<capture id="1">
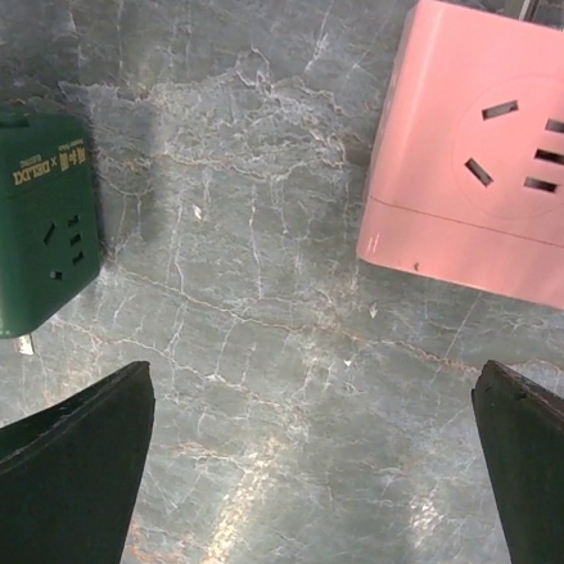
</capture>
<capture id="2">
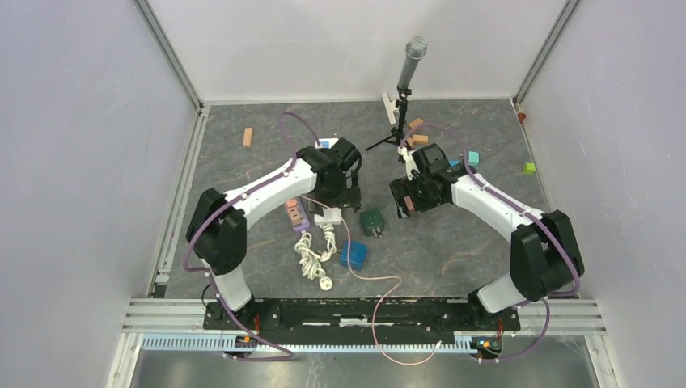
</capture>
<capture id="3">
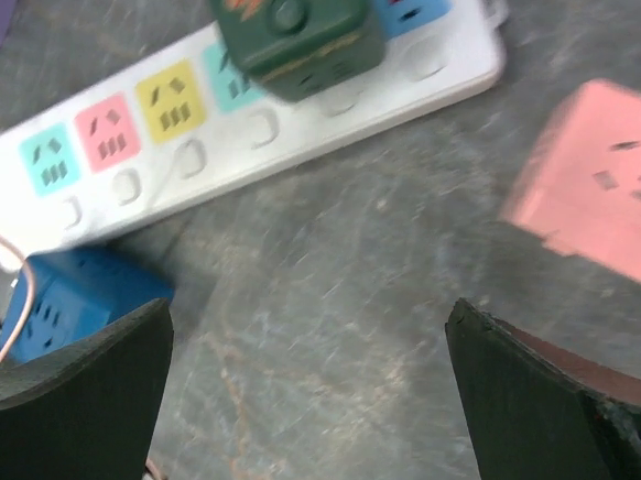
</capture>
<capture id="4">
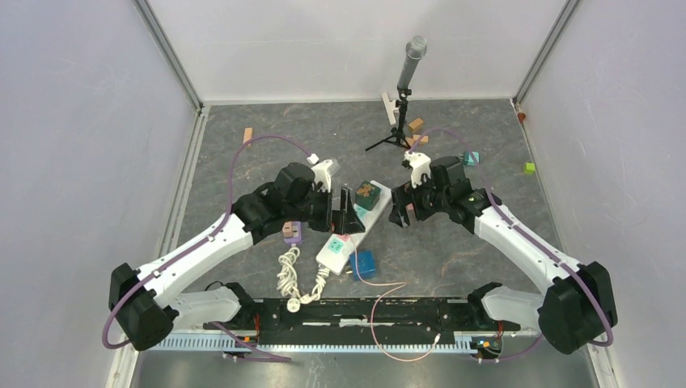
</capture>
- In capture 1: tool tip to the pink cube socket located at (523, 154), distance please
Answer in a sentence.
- The distance from the fingertips to the pink cube socket located at (523, 154) is 7.4 cm.
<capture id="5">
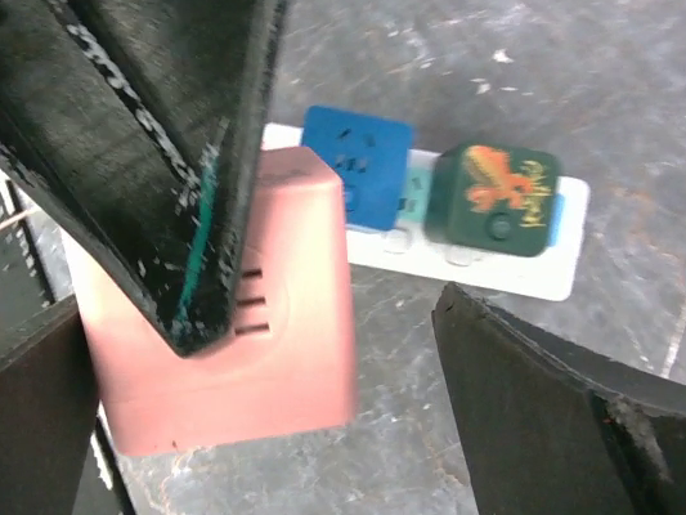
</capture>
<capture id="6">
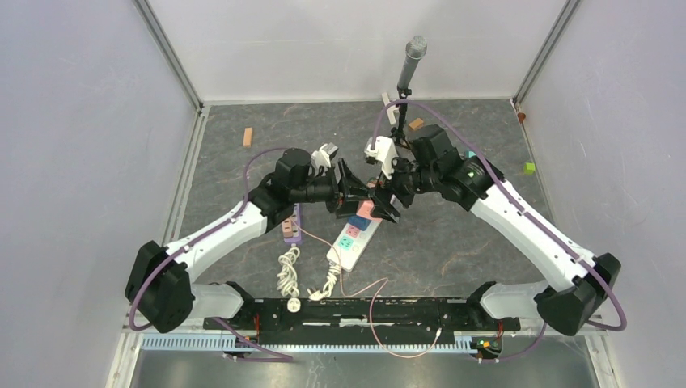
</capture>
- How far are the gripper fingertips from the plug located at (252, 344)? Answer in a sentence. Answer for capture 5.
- Distance from the claw tips to the plug located at (252, 344) is estimated at 2.8 cm.
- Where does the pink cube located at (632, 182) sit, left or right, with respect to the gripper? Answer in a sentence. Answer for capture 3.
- To bring the tool in line with the pink cube located at (632, 182), nudge it right.
